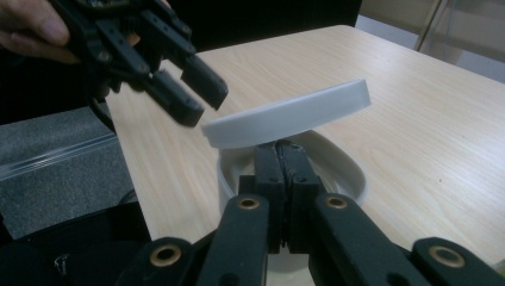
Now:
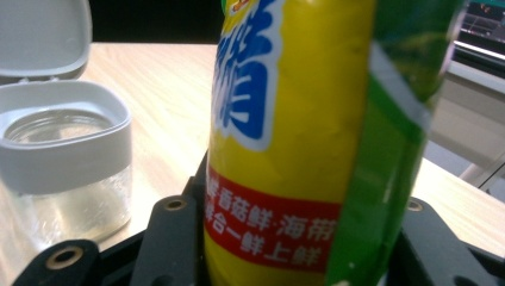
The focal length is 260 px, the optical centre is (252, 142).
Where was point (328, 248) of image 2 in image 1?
out of view
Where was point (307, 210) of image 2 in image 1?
out of view
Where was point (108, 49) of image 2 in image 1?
[237, 53]
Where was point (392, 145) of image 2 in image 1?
out of view
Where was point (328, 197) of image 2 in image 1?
out of view
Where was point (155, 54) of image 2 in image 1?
[279, 49]
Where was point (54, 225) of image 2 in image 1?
out of view
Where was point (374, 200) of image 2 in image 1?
out of view
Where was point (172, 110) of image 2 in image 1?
hidden
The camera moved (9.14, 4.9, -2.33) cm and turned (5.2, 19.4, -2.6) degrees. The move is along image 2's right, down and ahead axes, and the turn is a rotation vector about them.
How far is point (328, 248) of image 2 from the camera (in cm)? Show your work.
In image 1: out of view, so can't triangulate
Estimated depth ≈ 5.6 cm
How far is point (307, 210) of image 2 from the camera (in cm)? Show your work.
In image 1: out of view, so can't triangulate
Estimated depth ≈ 5.3 cm
